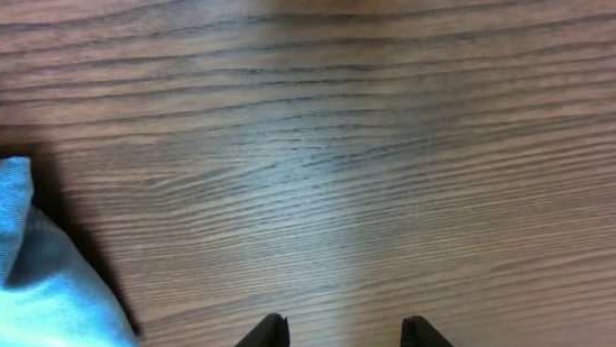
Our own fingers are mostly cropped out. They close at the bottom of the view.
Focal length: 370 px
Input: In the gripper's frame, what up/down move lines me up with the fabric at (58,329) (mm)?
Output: The up/down offset of the fabric at (58,329) from the tool axis, in the tool frame, is 67 millimeters down.
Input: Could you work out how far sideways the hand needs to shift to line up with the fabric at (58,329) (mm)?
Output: Roughly 147 millimeters to the left for the fabric at (58,329).
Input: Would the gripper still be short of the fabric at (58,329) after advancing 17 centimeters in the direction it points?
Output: Nope.
